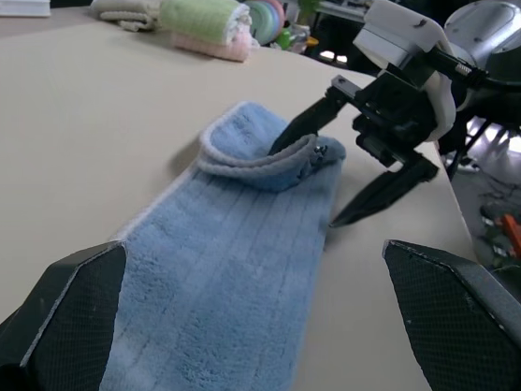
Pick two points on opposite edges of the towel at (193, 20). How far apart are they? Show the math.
Physical size ~ 15.1 cm
Edges: (160, 20), (250, 20)
Size in the image = 250 - 160 = 90 px
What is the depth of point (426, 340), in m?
0.081
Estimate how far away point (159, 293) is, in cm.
18.2
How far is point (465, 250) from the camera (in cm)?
28.5
